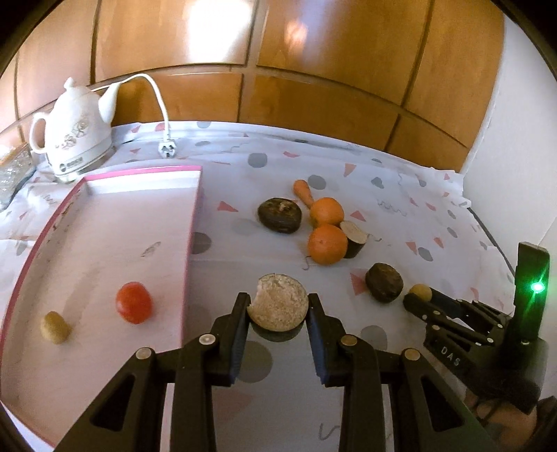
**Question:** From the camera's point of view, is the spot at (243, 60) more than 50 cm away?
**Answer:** no

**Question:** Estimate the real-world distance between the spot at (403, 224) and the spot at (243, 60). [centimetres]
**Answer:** about 43.3 cm

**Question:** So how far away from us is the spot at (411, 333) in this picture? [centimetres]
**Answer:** about 16.6 cm

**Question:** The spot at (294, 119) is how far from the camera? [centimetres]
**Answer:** about 42.5 cm

